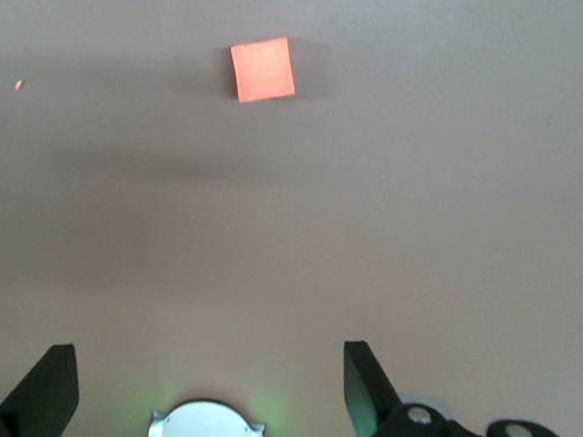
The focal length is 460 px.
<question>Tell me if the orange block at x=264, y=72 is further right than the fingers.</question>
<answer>Yes</answer>
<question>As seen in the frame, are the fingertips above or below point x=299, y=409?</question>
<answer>Above</answer>
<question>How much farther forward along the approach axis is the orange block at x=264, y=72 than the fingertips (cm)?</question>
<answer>37.1</answer>
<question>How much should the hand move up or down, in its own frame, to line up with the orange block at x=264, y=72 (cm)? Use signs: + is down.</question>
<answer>-14.6</answer>
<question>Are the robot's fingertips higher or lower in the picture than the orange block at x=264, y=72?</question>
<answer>Lower</answer>
